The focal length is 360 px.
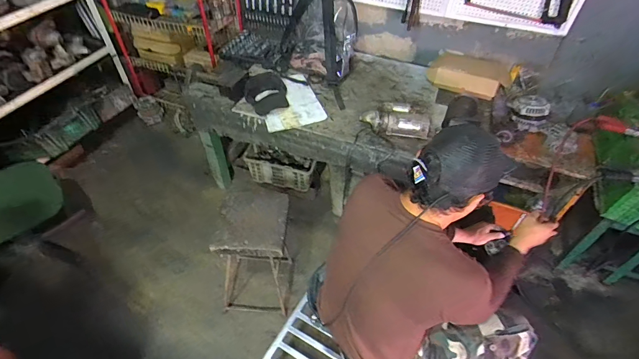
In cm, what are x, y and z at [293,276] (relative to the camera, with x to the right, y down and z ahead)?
(-12.2, 44.7, 165.4)

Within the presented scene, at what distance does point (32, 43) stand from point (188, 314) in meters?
1.711

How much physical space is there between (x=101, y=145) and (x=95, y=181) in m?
0.399

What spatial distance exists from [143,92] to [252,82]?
1.245m

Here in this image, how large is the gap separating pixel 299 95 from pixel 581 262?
1526mm

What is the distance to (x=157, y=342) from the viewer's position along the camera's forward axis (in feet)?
4.718

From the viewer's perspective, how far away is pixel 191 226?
6.173 ft

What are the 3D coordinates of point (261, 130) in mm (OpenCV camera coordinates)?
(-254, -216, 1560)

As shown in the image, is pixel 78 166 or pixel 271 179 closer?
pixel 271 179

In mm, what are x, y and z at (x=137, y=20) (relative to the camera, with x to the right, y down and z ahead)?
(-1101, -962, 2157)

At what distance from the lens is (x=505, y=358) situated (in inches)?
41.06

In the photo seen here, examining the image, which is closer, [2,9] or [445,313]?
[445,313]

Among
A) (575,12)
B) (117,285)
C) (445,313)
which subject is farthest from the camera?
(117,285)

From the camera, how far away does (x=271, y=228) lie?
4.058ft

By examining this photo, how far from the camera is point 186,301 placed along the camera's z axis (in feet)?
5.171

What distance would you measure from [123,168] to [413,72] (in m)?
1.744

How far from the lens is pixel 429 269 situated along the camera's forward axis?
2.680 feet

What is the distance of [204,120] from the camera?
170.4 cm

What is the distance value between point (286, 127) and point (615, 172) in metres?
1.256

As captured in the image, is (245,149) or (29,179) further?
(245,149)

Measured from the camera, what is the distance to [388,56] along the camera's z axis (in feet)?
6.395

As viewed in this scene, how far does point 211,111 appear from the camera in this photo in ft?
5.393

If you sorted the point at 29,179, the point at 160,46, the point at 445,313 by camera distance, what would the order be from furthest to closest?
the point at 160,46
the point at 29,179
the point at 445,313
